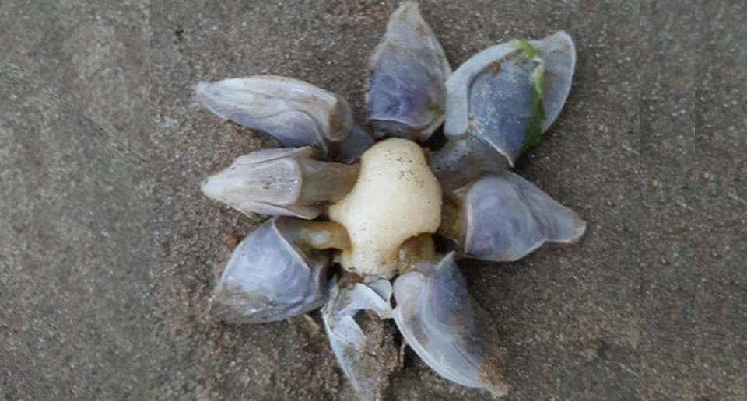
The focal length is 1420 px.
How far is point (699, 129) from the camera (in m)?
0.205
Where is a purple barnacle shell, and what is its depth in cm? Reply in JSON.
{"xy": [280, 109], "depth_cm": 20.1}
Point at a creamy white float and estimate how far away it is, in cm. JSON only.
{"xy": [387, 207], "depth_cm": 20.1}
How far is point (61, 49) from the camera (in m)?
0.213
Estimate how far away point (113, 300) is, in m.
0.209
